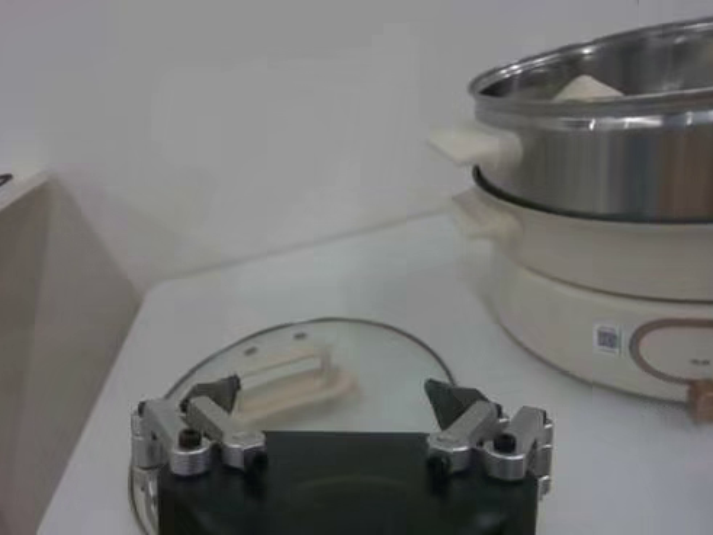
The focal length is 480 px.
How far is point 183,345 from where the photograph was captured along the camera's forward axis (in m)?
0.535

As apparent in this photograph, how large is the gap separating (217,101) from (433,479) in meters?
0.583

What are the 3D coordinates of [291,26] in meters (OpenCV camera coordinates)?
(-0.082, -0.299, 0.589)

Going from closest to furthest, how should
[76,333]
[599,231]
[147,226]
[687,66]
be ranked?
[599,231], [687,66], [147,226], [76,333]

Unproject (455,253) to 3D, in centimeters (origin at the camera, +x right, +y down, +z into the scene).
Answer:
(12.2, -1.7, 61.1)

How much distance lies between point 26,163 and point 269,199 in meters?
0.329

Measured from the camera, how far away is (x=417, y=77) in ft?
2.100

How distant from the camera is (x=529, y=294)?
39.6cm

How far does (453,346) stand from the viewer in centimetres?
45.9

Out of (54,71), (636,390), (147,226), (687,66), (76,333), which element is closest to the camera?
(636,390)

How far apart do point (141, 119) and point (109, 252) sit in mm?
202

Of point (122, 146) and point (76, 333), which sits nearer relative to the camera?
point (122, 146)

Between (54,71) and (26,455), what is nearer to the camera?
(54,71)

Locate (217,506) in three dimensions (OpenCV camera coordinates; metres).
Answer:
(-0.037, 0.063, 0.123)

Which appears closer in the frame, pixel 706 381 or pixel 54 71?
pixel 706 381

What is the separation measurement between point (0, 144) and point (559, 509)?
2.393 feet

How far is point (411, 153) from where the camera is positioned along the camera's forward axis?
2.241 ft

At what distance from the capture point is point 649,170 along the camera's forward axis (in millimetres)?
283

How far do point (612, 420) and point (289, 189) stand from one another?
47.9cm

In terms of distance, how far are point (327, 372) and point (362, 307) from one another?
0.160 meters

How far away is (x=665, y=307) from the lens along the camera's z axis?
0.323m

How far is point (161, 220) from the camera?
0.667 metres

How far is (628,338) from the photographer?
0.344 metres
